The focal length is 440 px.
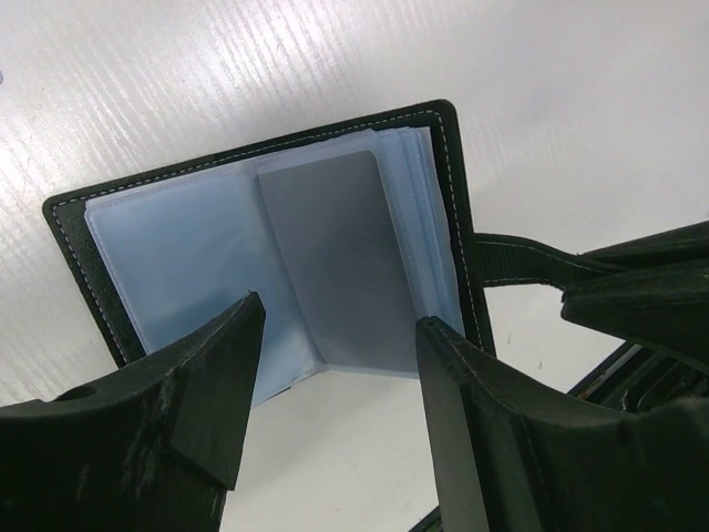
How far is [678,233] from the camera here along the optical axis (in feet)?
0.329

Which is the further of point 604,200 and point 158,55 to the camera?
point 604,200

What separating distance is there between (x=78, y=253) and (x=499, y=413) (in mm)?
142

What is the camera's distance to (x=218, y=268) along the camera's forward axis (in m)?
0.160

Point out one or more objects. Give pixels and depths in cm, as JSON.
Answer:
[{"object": "grey card", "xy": [332, 255], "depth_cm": 15.6}]

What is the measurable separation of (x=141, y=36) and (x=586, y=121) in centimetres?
22.4

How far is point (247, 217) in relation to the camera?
0.161m

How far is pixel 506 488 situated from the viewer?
0.064 metres

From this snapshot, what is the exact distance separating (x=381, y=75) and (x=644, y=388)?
297mm

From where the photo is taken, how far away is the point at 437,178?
13.0cm

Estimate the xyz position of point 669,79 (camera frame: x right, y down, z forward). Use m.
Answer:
(0.193, -0.118, 0.264)

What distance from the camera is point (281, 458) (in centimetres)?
20.2

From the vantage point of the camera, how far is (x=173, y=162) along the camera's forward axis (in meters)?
0.156

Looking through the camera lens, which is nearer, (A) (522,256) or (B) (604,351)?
(A) (522,256)

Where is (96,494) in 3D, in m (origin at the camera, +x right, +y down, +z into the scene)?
(-0.036, 0.030, 0.058)

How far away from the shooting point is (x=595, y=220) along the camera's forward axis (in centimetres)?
26.2
